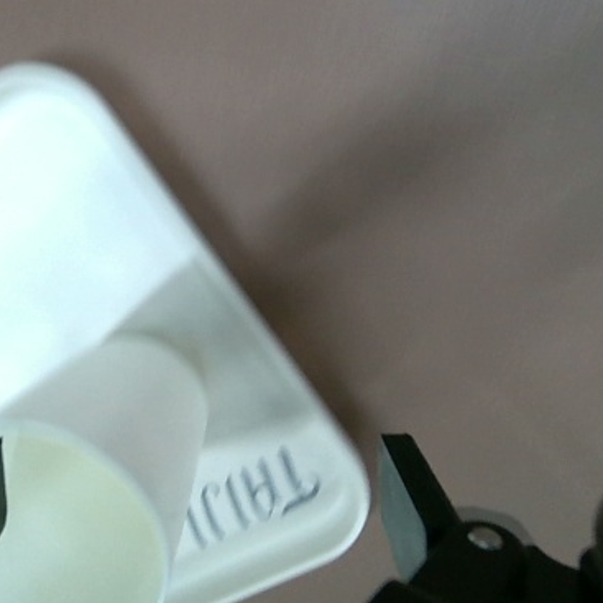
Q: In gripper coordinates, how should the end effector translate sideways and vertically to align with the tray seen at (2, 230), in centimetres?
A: 7.9 centimetres to the left / 4.3 centimetres up
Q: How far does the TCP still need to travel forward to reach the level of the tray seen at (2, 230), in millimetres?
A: 93 millimetres
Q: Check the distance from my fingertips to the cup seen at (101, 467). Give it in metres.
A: 0.030 metres
